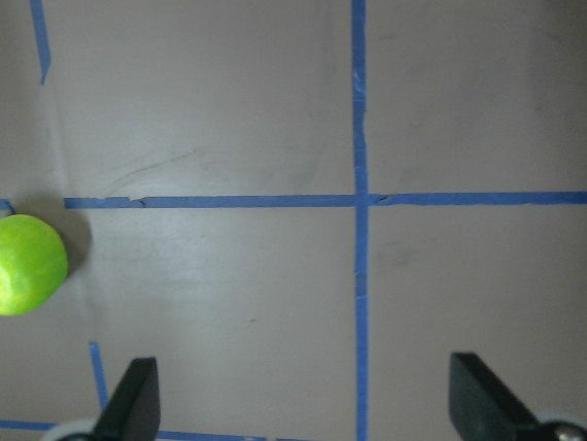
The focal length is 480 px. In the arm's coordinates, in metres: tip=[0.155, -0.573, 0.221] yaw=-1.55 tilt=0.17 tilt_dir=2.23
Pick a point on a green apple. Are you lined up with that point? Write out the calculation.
Green apple: at (10, 265)
Where the gripper would land: (320, 206)
Gap right in the picture ~ -0.230 m
Gap up in the picture ~ -0.033 m
Picture right, in the arm's axes = (cos(yaw), sin(yaw)) = (cos(-1.55), sin(-1.55)) = (0.021, -1.000)
Picture up, in the arm's axes = (-sin(yaw), cos(yaw)) = (1.000, 0.021)
Move = gap right * picture right + gap up * picture up = -0.230 * (0.021, -1.000) + (-0.033) * (1.000, 0.021) = (-0.038, 0.229) m
Target = tip + move = (0.155, -0.573) + (-0.038, 0.229) = (0.117, -0.344) m
Distance to move = sqrt((-0.038)**2 + 0.229**2) = 0.232 m
Lined up (within 0.02 m)? 0.232 >= 0.02, so no
